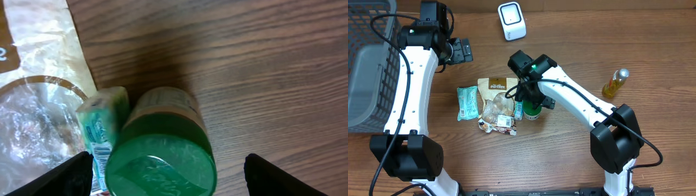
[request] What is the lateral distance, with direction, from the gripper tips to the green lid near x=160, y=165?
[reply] 0.6 cm left.
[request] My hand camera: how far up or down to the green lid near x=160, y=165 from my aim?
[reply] 0.1 cm down.
